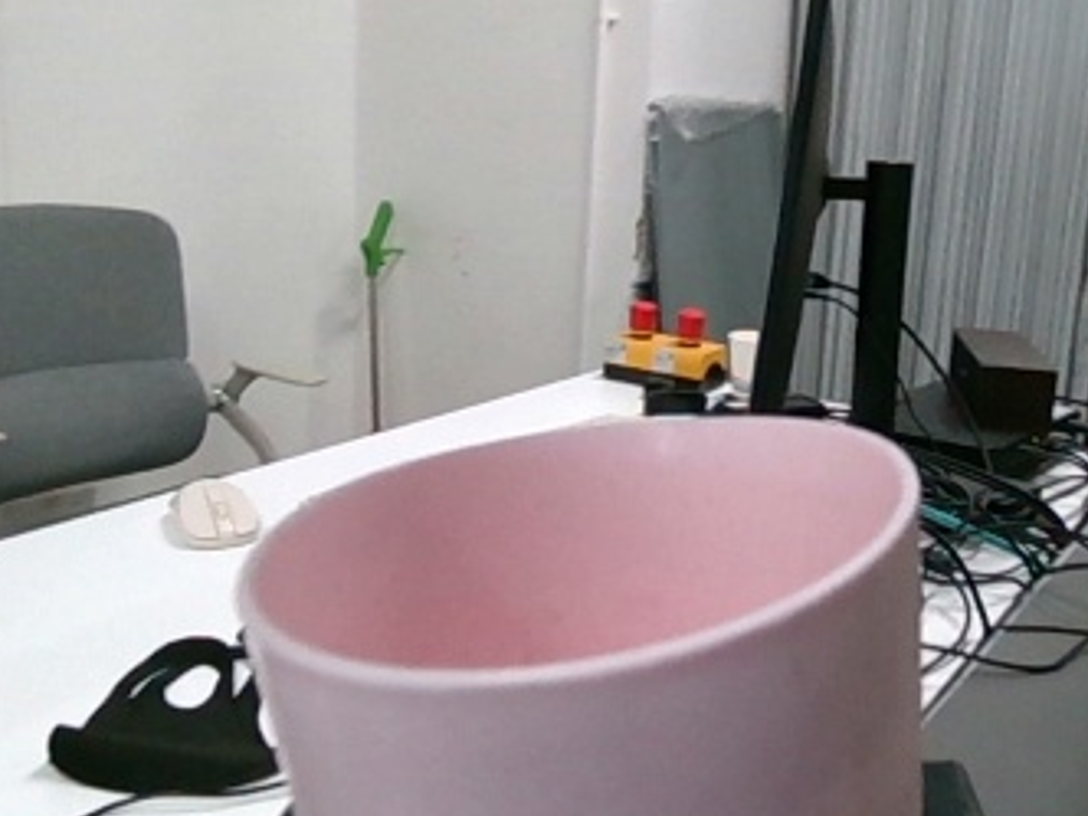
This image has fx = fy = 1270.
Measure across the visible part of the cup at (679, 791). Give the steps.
Real size ≈ 5.8 cm
Endpoints: (293, 791), (919, 791)
Apparent size = 919 − 293 = 626 px
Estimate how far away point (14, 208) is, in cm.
189.5
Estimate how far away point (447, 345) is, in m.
2.67
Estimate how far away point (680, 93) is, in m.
2.46
